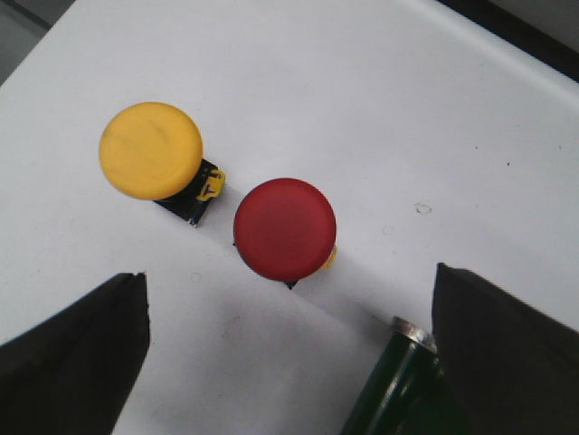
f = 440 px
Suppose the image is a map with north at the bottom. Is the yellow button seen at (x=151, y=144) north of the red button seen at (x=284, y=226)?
no
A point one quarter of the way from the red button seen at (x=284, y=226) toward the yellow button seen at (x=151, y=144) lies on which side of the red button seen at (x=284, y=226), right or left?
left
